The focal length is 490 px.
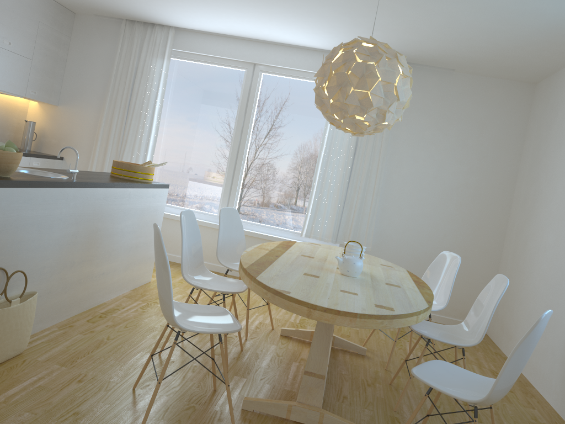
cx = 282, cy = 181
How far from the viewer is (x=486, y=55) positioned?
455cm

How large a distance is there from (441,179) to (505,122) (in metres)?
0.90

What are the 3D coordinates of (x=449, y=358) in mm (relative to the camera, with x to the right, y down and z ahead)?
(1408, 1491, 4120)

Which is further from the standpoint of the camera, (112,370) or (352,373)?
(352,373)

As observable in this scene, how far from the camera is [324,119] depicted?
560 centimetres

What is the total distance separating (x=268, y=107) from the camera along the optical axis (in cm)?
570

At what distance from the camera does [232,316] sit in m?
2.55

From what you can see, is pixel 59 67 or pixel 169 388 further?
pixel 59 67

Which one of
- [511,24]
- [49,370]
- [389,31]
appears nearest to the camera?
[49,370]

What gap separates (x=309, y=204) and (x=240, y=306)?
4.96 ft

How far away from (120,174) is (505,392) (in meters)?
3.40

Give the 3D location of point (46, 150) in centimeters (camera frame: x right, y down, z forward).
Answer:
(-291, -37, 601)

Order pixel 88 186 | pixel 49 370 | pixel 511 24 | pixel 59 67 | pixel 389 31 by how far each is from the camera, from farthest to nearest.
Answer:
pixel 59 67 → pixel 389 31 → pixel 511 24 → pixel 88 186 → pixel 49 370

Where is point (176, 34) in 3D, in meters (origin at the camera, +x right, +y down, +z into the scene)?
(-1.25, -1.74, 5.78)

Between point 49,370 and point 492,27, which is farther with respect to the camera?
point 492,27

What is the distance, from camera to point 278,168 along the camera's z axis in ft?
18.6

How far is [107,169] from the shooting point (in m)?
5.79

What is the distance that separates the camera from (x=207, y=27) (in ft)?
18.0

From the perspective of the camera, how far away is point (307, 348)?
3.67 meters

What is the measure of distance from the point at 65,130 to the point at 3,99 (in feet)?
2.42

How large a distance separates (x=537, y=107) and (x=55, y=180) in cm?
453

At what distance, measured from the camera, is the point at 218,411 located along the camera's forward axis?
249 centimetres

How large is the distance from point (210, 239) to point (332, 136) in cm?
185
